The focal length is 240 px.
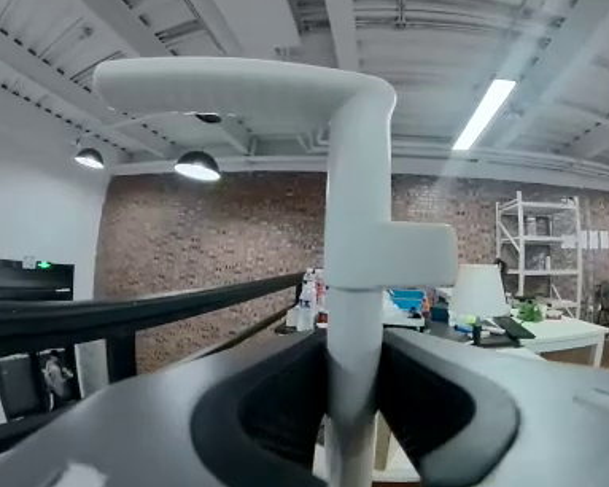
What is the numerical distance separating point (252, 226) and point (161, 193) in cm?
216.4

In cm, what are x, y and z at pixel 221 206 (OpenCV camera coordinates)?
(-140.4, -60.8, 400.3)

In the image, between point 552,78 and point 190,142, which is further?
point 190,142

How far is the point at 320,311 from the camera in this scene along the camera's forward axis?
1.178 metres

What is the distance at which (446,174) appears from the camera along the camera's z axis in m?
3.071

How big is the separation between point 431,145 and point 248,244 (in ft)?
9.927

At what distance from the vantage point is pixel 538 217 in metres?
2.607

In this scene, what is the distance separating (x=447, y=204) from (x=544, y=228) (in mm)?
1666

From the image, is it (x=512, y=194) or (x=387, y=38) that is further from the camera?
(x=512, y=194)

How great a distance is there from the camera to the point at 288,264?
3.619m

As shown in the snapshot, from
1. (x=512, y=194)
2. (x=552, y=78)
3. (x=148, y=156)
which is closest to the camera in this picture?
(x=552, y=78)

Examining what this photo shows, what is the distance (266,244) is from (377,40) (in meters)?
3.024

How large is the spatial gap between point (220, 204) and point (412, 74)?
11.276ft

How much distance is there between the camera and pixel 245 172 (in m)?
3.941

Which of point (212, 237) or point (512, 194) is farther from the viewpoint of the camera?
point (212, 237)

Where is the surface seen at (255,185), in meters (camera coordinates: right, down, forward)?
(-0.820, -0.935, 3.871)

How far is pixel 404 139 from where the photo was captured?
3.231 meters

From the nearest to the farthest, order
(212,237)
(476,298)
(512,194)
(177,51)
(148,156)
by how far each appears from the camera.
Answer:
(476,298)
(177,51)
(512,194)
(212,237)
(148,156)

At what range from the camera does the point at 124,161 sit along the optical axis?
478.4cm

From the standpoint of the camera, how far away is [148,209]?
14.621ft

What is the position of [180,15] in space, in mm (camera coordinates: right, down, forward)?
(-1203, -1947, 1506)

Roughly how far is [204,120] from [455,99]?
9.474ft

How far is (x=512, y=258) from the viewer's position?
2.673 m
